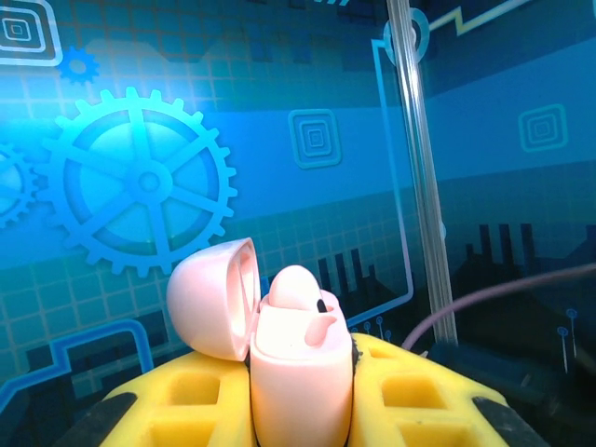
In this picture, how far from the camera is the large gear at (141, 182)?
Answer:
55.1cm
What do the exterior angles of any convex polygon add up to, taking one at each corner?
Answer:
They always add up to 360 degrees.
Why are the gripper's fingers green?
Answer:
They aren't green; they're yellow.
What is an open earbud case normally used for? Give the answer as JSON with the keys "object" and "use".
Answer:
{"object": "earbud case", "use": "storing, protecting and usually charging wireless earbuds"}
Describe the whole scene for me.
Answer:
A yellow gripper holds a small pale pink case with its lid open and what looks like an earbud inside. Behind it are blue panels decorated with gears, square patterns, lines and dark factory-like silhouettes. A shiny metal post stands where the panels meet, and a thin cable runs across the right side.
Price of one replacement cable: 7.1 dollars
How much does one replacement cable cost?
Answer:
7.1 dollars
